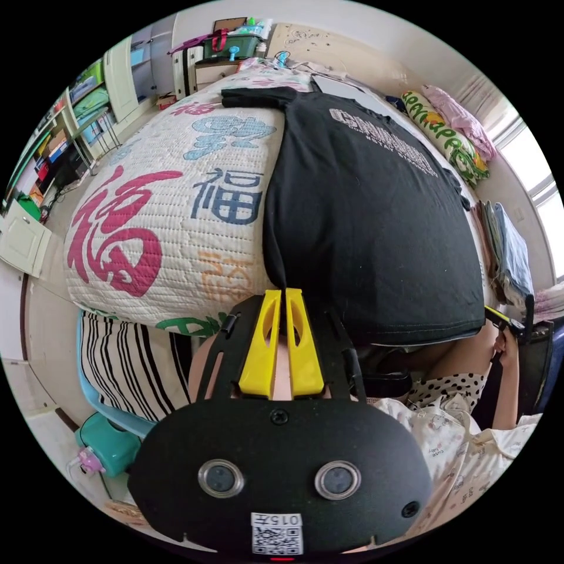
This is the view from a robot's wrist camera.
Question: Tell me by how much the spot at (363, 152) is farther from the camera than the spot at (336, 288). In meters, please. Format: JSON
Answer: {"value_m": 0.087}

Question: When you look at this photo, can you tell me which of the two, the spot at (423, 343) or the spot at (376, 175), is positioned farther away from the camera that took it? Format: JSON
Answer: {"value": "spot at (376, 175)"}

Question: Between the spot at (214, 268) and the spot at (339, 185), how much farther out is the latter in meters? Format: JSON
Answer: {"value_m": 0.037}

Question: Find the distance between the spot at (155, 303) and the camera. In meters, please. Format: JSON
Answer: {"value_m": 0.217}

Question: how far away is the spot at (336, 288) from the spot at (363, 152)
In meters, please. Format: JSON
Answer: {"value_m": 0.344}

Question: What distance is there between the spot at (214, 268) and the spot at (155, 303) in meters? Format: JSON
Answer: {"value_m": 0.132}

